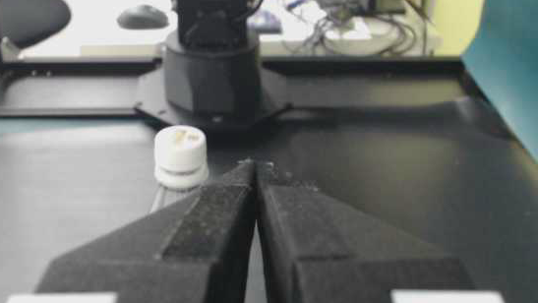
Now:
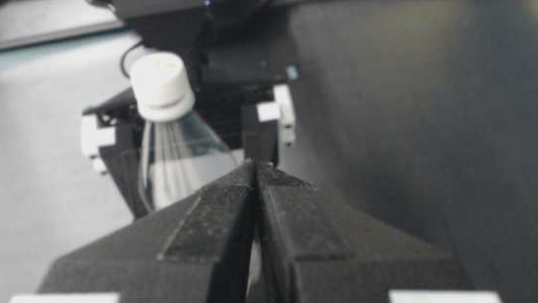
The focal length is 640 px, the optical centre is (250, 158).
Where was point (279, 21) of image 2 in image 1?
[282, 133]
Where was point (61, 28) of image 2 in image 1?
[75, 106]
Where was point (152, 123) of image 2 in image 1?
[165, 188]
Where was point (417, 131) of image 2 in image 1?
hidden
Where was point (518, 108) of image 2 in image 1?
[499, 245]
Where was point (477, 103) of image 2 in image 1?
[461, 235]
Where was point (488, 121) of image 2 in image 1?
[470, 252]
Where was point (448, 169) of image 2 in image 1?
hidden
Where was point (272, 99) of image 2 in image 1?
hidden
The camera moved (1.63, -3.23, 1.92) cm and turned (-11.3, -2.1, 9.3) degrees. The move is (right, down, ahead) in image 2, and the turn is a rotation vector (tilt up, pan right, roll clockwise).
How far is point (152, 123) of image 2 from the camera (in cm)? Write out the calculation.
In image 1: (165, 188)
Lens distortion: small
Without the rotation = (165, 188) rotated by (11.3, 2.1, -9.3) degrees = (184, 73)
Parallax in y = 73 − 123 = -50 px
Pixels from centre = 73 − 158 = -85 px
Depth = (focal length × move down − pixels from centre × move ahead) ÷ parallax = (640 × (-3.23) − (-85) × 1.92) ÷ (-50) = (-2067.2 − (-163.2)) ÷ (-50) = -1904 ÷ (-50) = 38.1 cm
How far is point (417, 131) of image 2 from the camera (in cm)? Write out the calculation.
In image 1: hidden, so can't triangulate
Depth ≈ 58.6 cm
